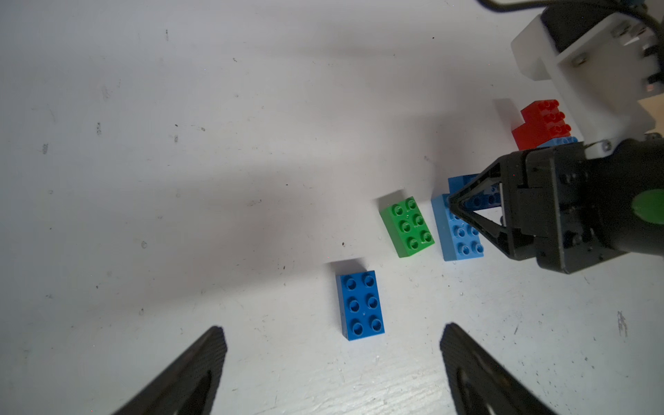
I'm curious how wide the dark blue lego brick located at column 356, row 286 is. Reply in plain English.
The breadth of the dark blue lego brick located at column 356, row 286 is about 3.4 cm.
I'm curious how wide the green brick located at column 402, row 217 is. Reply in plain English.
The breadth of the green brick located at column 402, row 217 is about 3.6 cm.
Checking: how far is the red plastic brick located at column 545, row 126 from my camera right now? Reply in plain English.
From the lens, the red plastic brick located at column 545, row 126 is about 27.5 cm away.
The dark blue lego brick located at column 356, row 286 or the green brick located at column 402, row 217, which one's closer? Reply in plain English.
In the depth comparison of the green brick located at column 402, row 217 and the dark blue lego brick located at column 356, row 286, the closer one is the dark blue lego brick.
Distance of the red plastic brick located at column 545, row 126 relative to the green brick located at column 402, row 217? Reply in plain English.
Straight-line distance, the green brick located at column 402, row 217 to the red plastic brick located at column 545, row 126: 21.5 cm.
